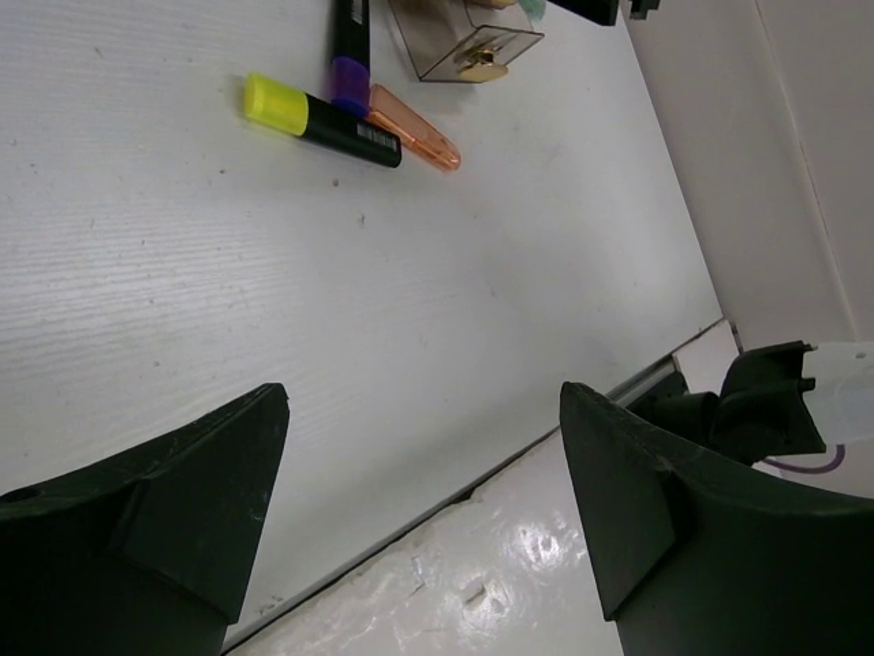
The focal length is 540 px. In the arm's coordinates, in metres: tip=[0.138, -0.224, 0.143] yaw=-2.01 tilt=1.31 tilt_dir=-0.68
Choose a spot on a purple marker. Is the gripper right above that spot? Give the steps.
Purple marker: at (350, 64)
Where the gripper would land: (230, 444)
Gap right in the picture: about 0.040 m
Gap up in the picture: about 0.237 m
Picture right, in the arm's axes = (cos(yaw), sin(yaw)) = (cos(-2.01), sin(-2.01)) = (-0.425, -0.905)
Picture up, in the arm's axes = (-sin(yaw), cos(yaw)) = (0.905, -0.425)
Move = gap right * picture right + gap up * picture up = 0.040 * (-0.425, -0.905) + 0.237 * (0.905, -0.425) = (0.197, -0.137) m
Goal = tip + move = (0.138, -0.224) + (0.197, -0.137) = (0.335, -0.361) m
Length of the move = sqrt(0.197^2 + (-0.137)^2) = 0.240 m
Lined up (within 0.02 m)? 0.240 >= 0.02, so no
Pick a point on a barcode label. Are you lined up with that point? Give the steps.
Barcode label: at (387, 140)
Where the gripper would land: (230, 444)
Gap right in the picture: about 0.073 m
Gap up in the picture: about 0.200 m
Picture right, in the arm's axes = (cos(yaw), sin(yaw)) = (cos(-2.01), sin(-2.01)) = (-0.425, -0.905)
Picture up, in the arm's axes = (-sin(yaw), cos(yaw)) = (0.905, -0.425)
Move = gap right * picture right + gap up * picture up = 0.073 * (-0.425, -0.905) + 0.200 * (0.905, -0.425) = (0.150, -0.151) m
Goal = tip + move = (0.138, -0.224) + (0.150, -0.151) = (0.288, -0.375) m
Length of the move = sqrt(0.150^2 + (-0.151)^2) = 0.213 m
Lined up (within 0.02 m)? 0.213 >= 0.02, so no
